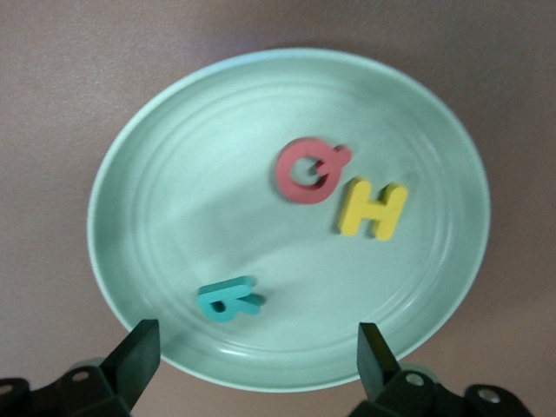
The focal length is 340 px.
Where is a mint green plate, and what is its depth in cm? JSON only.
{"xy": [173, 155], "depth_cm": 16.6}
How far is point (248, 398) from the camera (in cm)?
25.7
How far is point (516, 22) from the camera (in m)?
0.154
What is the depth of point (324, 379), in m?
0.216
